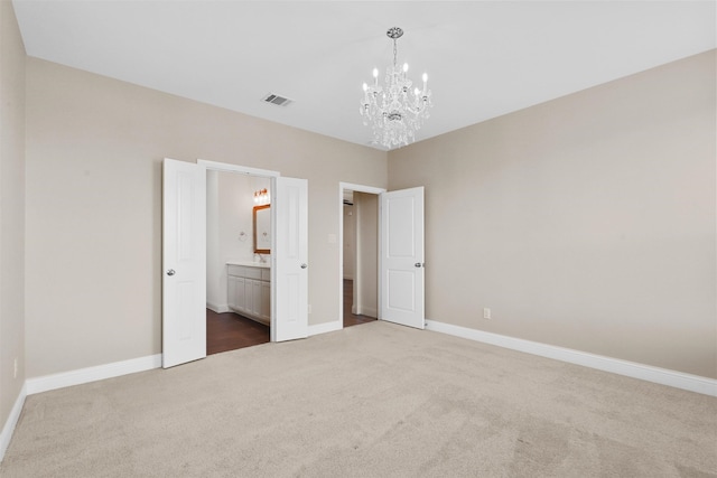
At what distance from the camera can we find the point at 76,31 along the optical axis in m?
2.59

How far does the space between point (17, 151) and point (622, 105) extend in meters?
5.23

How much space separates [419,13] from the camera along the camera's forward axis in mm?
2379

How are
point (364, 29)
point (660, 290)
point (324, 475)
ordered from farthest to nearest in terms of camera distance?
1. point (660, 290)
2. point (364, 29)
3. point (324, 475)

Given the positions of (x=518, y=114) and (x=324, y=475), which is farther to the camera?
(x=518, y=114)

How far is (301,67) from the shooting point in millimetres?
3111

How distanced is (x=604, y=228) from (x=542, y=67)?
1.70 meters

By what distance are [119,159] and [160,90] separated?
87cm

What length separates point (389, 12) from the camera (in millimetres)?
2367

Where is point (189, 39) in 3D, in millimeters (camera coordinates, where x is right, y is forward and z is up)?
(-1348, 2695, 1594)

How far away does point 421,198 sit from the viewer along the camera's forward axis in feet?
16.4

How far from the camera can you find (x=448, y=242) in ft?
15.9

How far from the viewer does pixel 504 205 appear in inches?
166

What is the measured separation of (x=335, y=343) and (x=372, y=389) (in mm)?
1445

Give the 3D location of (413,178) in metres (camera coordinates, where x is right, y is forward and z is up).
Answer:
(0.88, 5.34, 0.96)

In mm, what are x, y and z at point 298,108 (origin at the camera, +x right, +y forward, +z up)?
(-711, 3998, 1554)

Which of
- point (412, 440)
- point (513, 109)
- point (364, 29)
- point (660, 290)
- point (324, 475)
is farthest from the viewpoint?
point (513, 109)

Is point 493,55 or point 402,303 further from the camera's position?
point 402,303

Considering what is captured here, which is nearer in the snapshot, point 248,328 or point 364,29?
point 364,29

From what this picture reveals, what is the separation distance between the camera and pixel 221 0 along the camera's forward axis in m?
2.27

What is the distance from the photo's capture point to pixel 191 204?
142 inches

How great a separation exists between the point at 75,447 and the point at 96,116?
2.76 m

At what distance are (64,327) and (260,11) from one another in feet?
10.2
